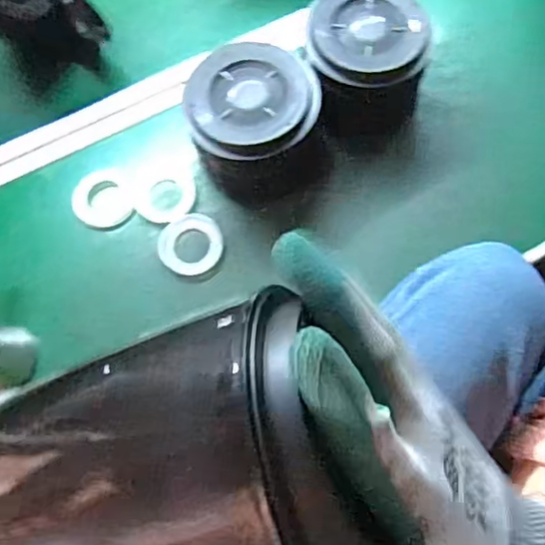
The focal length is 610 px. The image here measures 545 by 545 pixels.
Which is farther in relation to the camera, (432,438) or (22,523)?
(22,523)

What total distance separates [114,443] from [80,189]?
1.294 ft

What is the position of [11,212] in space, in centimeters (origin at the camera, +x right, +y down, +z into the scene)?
(-26.2, -6.4, 65.1)

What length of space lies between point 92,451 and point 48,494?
0.025m

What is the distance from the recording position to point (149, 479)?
31.4cm

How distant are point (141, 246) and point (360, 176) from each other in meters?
0.230

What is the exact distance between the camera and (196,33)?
2.340ft

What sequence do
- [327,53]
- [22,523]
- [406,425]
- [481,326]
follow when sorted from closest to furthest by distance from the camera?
[406,425] → [22,523] → [481,326] → [327,53]

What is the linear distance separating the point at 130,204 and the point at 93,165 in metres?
0.065

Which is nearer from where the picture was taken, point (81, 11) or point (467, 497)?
point (467, 497)

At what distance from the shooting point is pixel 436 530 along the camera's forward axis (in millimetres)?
230

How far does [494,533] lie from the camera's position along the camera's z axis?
0.814 ft

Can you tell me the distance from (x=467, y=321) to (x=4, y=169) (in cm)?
50.9

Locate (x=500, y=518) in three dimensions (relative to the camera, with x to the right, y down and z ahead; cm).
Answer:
(9.4, 10.0, 25.4)

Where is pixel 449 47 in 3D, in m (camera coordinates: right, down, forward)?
(0.201, -0.255, 0.656)

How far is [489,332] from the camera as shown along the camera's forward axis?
1.373 ft

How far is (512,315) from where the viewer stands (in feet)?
1.383

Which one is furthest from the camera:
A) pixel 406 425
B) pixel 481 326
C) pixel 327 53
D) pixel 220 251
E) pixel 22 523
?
pixel 220 251

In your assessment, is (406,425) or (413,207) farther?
(413,207)

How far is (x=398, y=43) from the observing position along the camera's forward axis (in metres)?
0.542

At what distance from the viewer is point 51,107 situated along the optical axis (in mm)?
684

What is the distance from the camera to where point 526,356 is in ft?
1.408

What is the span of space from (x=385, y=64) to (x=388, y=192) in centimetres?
13.8
